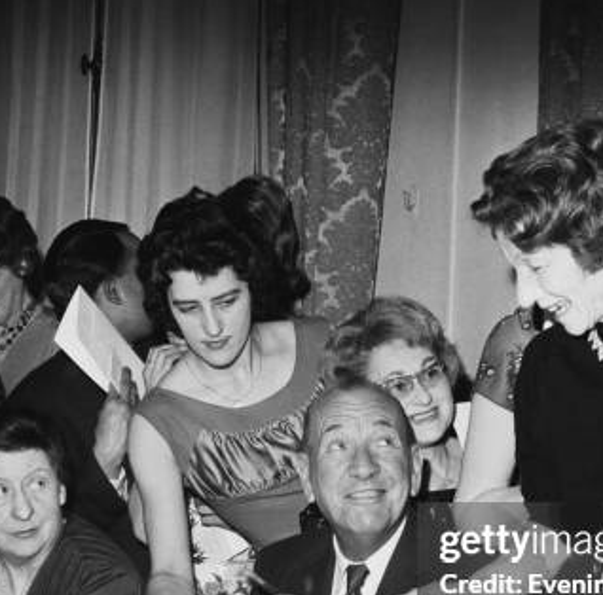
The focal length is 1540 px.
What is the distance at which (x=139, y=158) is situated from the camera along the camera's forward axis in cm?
494

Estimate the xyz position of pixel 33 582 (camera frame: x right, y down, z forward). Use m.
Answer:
(-0.48, 0.51, 2.75)

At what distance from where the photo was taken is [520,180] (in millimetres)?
2248

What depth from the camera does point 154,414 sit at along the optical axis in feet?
9.89

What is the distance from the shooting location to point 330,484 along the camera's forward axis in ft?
8.04

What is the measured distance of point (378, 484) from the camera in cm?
243

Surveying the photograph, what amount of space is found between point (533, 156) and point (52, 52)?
3364 mm

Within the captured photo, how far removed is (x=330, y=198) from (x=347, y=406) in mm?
1672

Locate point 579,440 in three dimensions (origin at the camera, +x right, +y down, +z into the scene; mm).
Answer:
(422, 217, 2319)

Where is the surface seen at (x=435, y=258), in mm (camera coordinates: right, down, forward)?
(371, -107, 4265)

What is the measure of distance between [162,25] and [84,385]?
188cm

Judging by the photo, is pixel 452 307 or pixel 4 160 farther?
pixel 4 160

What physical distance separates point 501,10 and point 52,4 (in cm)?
184

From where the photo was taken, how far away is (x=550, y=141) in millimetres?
2284

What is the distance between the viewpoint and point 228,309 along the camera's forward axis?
9.95ft

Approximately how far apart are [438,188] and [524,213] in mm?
2052

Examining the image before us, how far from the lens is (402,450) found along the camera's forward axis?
2.46 m

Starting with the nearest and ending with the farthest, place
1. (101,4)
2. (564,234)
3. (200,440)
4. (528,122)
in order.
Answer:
(564,234), (200,440), (528,122), (101,4)

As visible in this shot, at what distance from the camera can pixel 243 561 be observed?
10.1 feet

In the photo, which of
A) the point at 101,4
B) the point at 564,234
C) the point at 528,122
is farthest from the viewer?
the point at 101,4

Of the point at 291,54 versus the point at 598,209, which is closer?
the point at 598,209

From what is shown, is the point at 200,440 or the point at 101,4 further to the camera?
the point at 101,4

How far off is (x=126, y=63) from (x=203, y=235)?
217 cm
